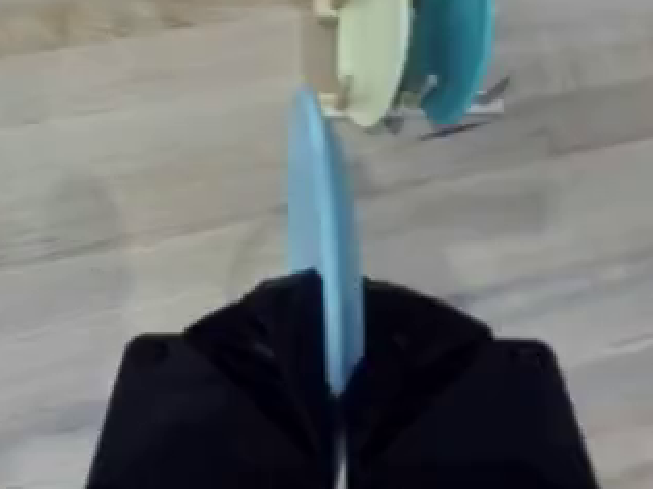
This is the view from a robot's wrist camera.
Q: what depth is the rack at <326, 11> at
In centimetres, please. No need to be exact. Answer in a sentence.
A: Measured from the camera, the rack at <326, 11> is 50 centimetres away.
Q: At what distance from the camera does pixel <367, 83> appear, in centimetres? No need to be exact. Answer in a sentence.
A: The z-distance from the camera to pixel <367, 83> is 46 centimetres.
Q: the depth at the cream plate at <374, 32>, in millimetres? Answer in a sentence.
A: The distance between the lens and the cream plate at <374, 32> is 446 millimetres.
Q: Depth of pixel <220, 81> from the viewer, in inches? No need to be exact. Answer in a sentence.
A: The z-distance from the camera to pixel <220, 81> is 20 inches.
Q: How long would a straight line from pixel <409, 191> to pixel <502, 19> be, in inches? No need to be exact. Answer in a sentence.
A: The vector from pixel <409, 191> to pixel <502, 19> has a length of 6 inches.
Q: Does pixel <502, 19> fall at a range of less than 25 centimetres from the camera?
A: no
